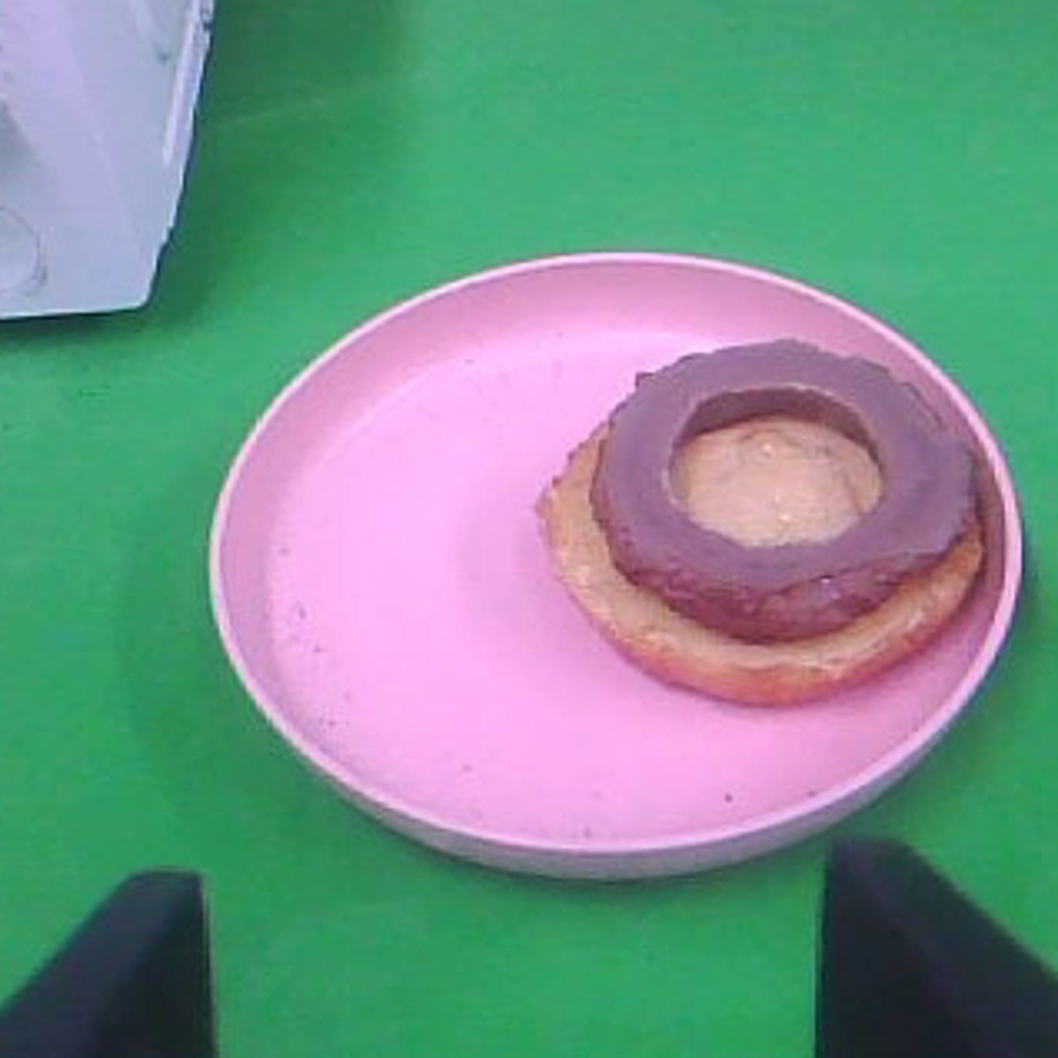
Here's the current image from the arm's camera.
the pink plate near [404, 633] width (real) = 211 mm
